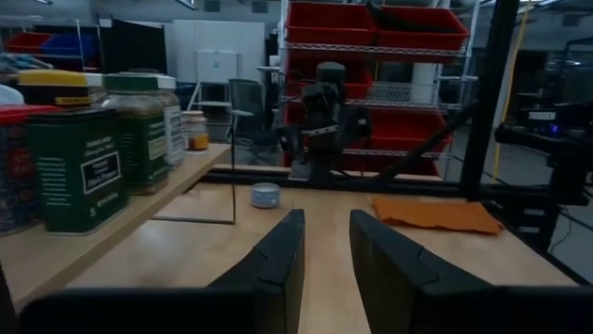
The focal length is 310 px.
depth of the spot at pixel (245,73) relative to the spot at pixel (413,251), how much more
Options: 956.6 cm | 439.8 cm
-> 439.8 cm
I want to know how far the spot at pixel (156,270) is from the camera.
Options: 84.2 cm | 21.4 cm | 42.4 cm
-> 42.4 cm
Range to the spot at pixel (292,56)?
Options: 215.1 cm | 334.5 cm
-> 215.1 cm
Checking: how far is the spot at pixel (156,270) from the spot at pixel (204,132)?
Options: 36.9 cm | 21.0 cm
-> 21.0 cm
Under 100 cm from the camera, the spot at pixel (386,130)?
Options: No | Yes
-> No
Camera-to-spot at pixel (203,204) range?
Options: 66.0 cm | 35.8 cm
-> 66.0 cm
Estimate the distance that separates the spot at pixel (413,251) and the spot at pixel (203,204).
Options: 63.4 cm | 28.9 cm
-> 63.4 cm
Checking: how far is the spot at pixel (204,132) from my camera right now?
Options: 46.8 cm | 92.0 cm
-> 46.8 cm
